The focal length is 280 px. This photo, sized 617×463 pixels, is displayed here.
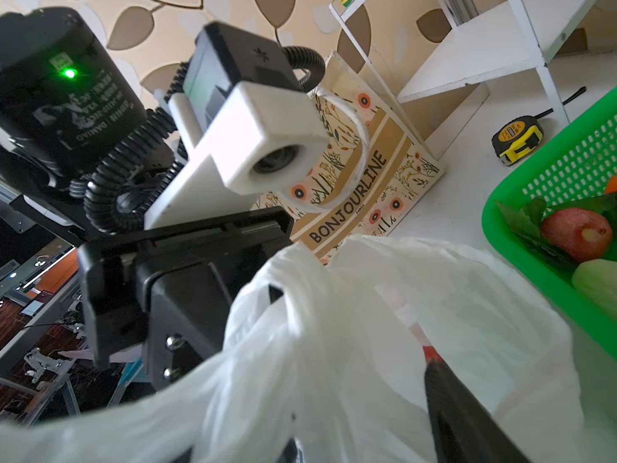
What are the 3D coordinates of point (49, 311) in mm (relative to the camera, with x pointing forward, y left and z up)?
(846, 693, -198)

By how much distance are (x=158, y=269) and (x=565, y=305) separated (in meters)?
0.27

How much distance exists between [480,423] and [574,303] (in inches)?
8.18

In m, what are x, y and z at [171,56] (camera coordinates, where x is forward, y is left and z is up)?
(0.622, 0.291, 0.355)

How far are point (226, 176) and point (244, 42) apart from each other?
0.04 metres

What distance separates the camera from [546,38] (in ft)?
0.94

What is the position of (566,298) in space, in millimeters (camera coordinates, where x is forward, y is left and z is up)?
(201, -201, -49)

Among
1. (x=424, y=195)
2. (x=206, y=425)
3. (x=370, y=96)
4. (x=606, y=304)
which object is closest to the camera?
(x=206, y=425)

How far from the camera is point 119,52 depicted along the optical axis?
1.997 ft

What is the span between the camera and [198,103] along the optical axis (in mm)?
100

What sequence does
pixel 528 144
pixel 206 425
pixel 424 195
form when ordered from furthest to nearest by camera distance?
pixel 424 195 > pixel 528 144 > pixel 206 425

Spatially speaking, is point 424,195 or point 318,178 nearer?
point 318,178

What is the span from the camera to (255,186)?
0.342 feet

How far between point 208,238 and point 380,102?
47.7cm

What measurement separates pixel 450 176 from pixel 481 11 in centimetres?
41.1

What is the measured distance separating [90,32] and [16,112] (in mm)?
45

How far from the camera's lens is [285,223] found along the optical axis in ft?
0.58

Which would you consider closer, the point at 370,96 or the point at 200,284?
the point at 200,284

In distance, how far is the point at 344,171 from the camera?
0.50m

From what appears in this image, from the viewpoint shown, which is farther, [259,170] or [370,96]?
[370,96]

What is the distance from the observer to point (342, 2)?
17.91 inches

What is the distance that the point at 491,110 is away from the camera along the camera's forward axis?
0.56 meters

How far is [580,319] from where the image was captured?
18.8cm
